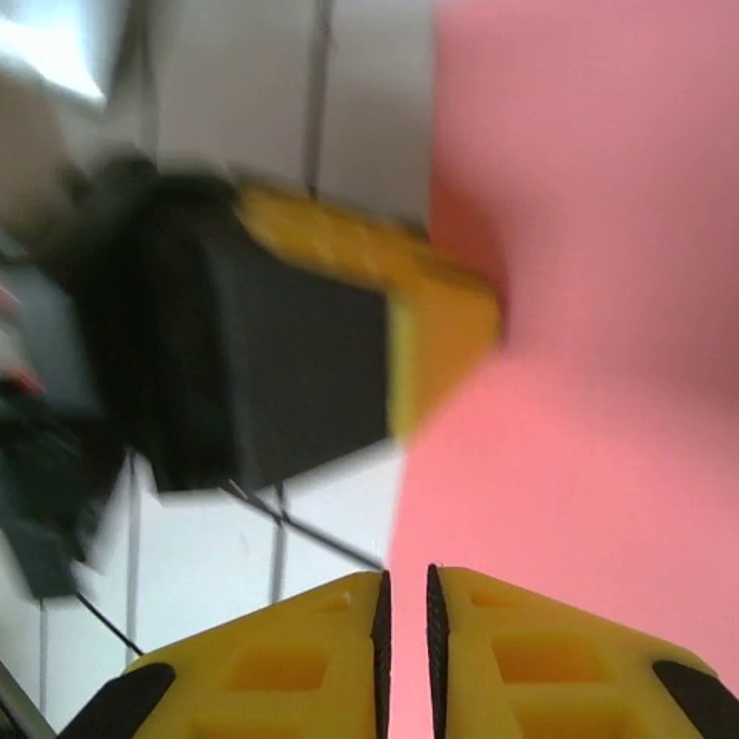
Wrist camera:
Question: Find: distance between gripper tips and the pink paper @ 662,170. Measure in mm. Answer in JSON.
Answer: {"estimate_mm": 100}

